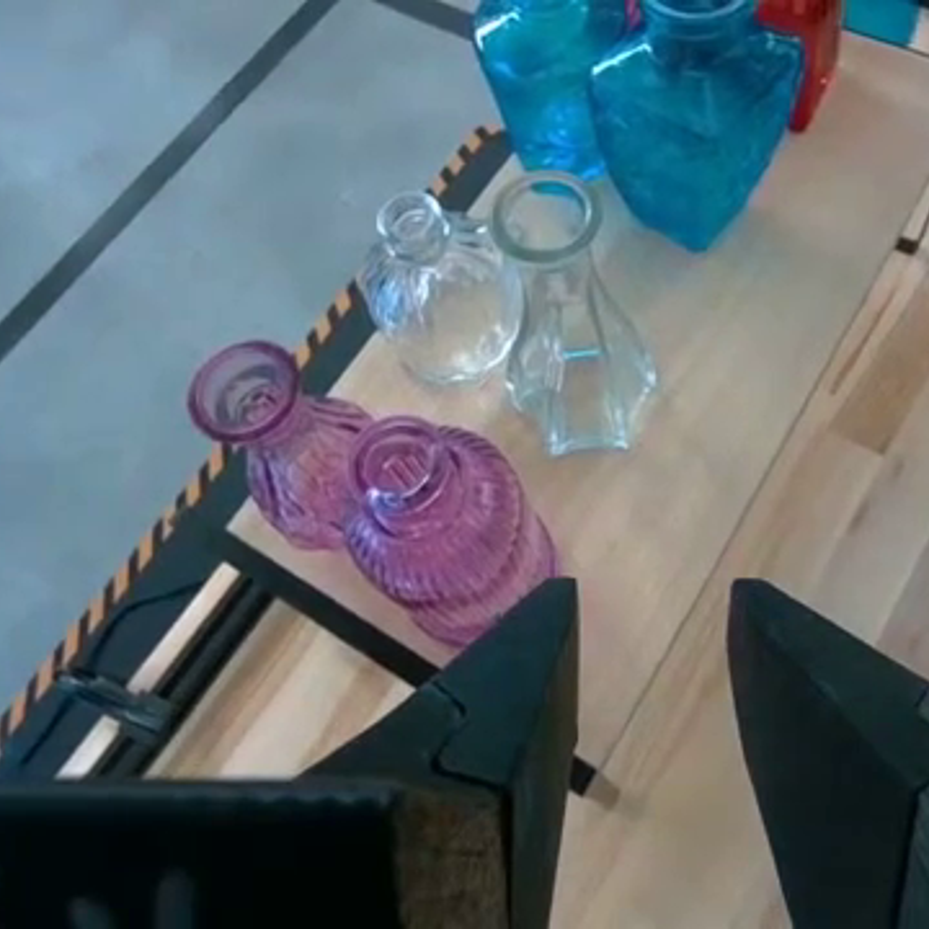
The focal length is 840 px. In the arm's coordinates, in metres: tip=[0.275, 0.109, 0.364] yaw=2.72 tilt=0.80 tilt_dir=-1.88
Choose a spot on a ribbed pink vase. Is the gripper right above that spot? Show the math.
Ribbed pink vase: at (447, 538)
Spot straight below the gripper: (691, 806)
Gap right in the picture ≈ -0.068 m
Gap up in the picture ≈ 0.062 m
Picture right, in the arm's axes = (cos(yaw), sin(yaw)) = (cos(2.72), sin(2.72)) = (-0.912, 0.409)
Picture up, in the arm's axes = (-sin(yaw), cos(yaw)) = (-0.409, -0.912)
Move = gap right × picture right + gap up × picture up = -0.068 × (-0.912, 0.409) + 0.062 × (-0.409, -0.912) = (0.037, -0.084) m
Goal = tip + move = (0.275, 0.109) + (0.037, -0.084) = (0.312, 0.025) m
Length of the move = √(0.037² + (-0.084)²) = 0.092 m
Lined up (within 0.02 m)? 0.092 ≥ 0.02, so no
